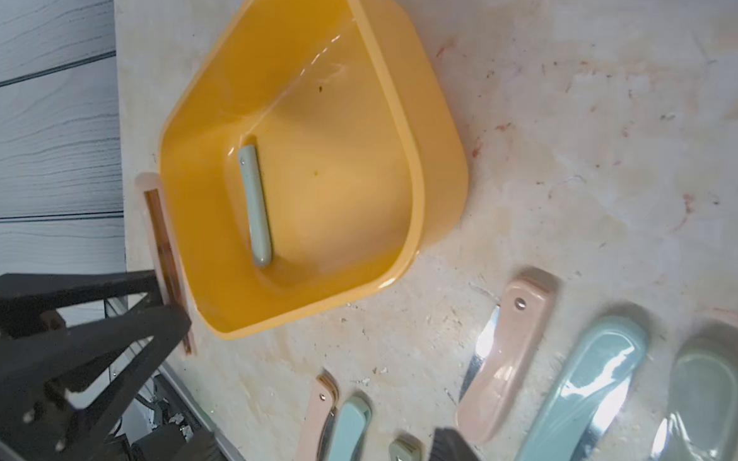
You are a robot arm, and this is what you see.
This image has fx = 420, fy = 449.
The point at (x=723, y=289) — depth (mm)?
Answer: I'd say 178 millimeters.
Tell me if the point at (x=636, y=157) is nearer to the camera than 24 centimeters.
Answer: yep
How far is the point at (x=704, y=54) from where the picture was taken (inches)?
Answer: Around 6.5 inches.
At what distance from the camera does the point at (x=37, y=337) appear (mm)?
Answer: Around 147 millimeters.
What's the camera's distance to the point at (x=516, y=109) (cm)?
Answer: 21.1 centimeters.
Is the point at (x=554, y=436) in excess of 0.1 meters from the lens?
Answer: yep
